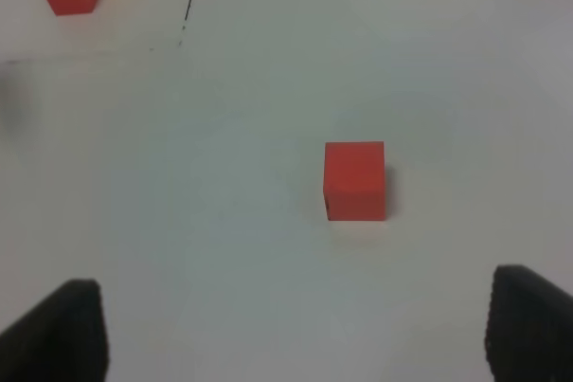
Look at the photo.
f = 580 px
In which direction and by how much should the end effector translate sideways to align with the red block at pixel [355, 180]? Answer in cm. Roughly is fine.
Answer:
6 to the right
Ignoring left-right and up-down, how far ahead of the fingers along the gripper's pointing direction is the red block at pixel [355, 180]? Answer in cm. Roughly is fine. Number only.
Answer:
24
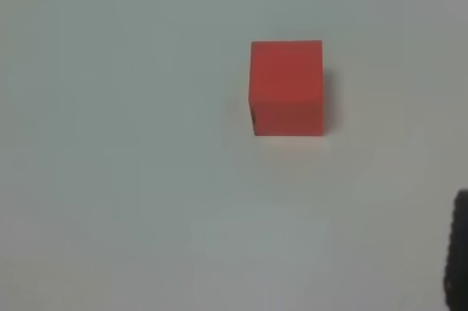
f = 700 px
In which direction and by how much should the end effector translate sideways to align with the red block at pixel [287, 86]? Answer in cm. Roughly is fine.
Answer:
6 to the right
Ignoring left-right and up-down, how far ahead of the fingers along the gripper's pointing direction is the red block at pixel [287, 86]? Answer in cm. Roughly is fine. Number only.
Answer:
24
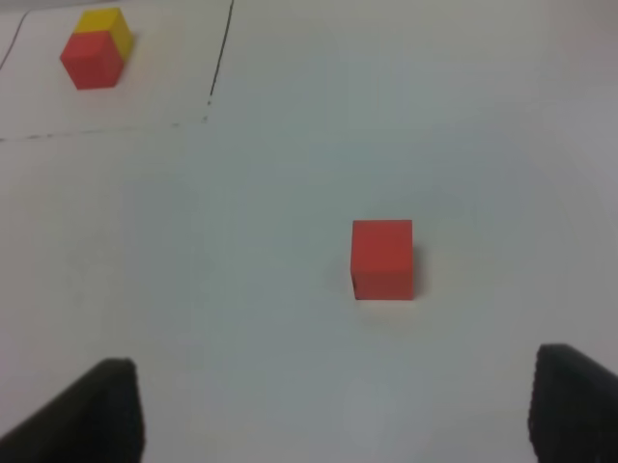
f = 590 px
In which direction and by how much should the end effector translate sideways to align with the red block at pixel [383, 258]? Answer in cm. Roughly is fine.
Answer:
5 to the right
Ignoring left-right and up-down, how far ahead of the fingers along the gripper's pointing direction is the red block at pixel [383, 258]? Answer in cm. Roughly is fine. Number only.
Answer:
24
